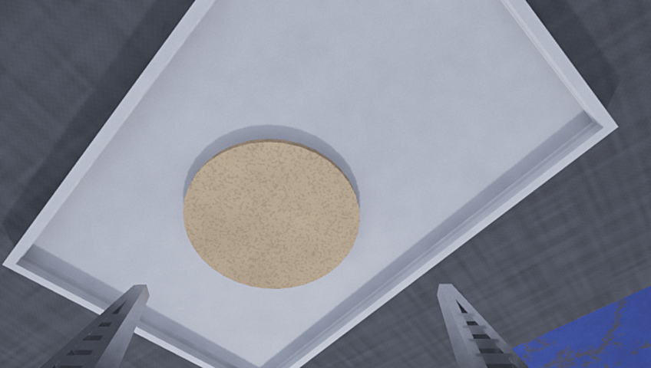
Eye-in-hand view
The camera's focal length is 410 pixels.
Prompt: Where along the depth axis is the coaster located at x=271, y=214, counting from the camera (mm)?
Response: It's 199 millimetres away.

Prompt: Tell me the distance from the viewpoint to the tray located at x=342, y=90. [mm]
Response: It's roughly 175 millimetres from the lens.

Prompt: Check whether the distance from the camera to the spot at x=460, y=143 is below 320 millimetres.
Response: Yes

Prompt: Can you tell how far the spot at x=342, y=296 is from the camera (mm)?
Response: Roughly 233 millimetres from the viewpoint.

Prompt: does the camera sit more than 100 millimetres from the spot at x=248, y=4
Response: Yes

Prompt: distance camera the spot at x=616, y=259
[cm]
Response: Roughly 23.1 centimetres from the viewpoint.

